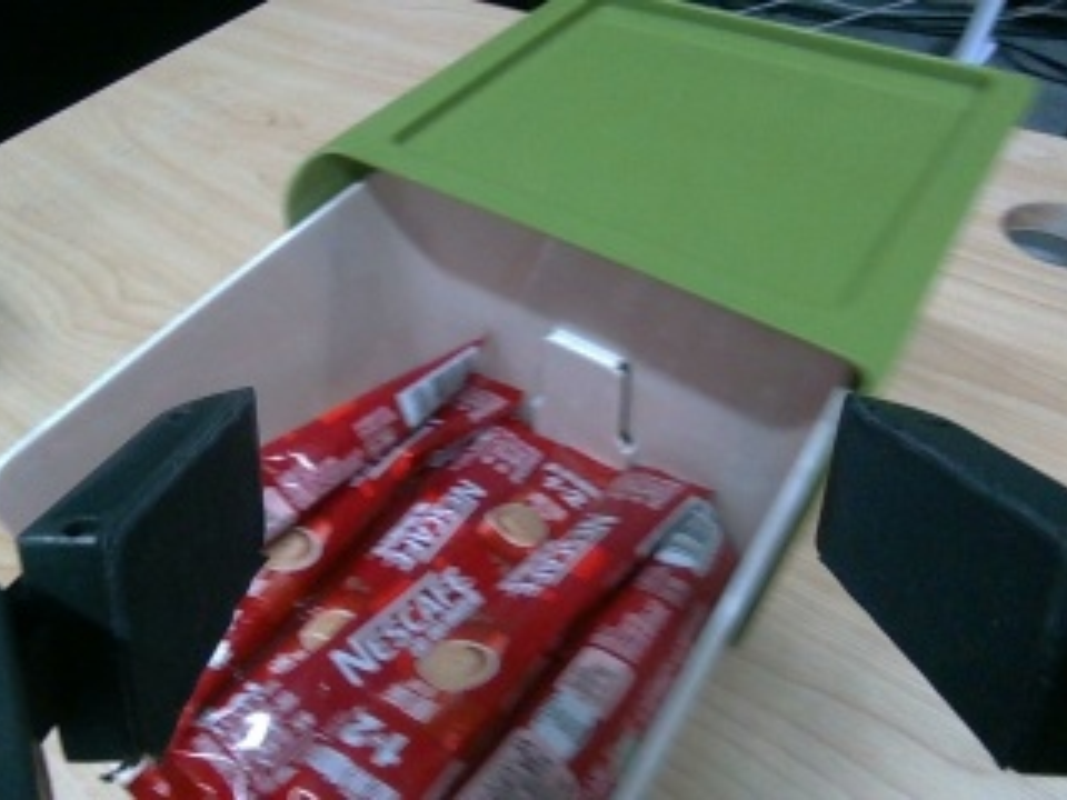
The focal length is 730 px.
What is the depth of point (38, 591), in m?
0.063
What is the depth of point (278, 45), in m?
0.520
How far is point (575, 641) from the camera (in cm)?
15.9
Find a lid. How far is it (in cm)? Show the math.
Position in the image: (695, 151)
Opposite edges: (427, 81), (955, 233)
Size in the image = sqrt((955 - 427)**2 + (233 - 81)**2) = 549 px
Physical size ~ 13.7 cm
Depth = focal length * physical size / size in the image = 730 * 13.7 / 549 = 18.2 cm
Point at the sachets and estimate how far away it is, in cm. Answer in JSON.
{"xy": [431, 615], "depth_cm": 16.5}
